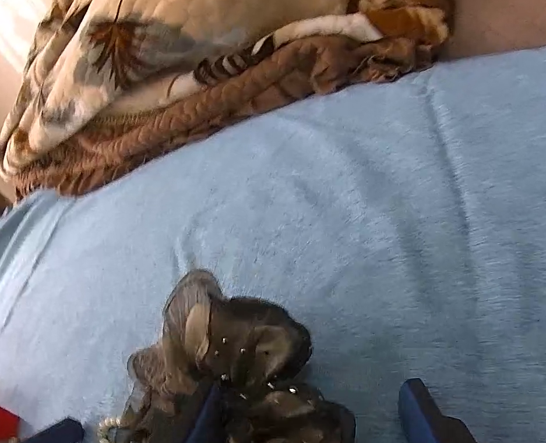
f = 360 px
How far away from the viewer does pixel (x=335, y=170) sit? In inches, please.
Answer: Approximately 8.9 inches.
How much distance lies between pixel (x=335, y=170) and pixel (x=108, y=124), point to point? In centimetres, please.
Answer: ~32.7 centimetres
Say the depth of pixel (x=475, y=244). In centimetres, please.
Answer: About 14.3 centimetres.
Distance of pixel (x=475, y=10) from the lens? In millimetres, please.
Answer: It's roughly 258 millimetres from the lens.
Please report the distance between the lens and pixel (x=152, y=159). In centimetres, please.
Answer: 41.9 centimetres from the camera.
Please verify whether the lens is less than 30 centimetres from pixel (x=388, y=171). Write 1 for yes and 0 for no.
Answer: 1
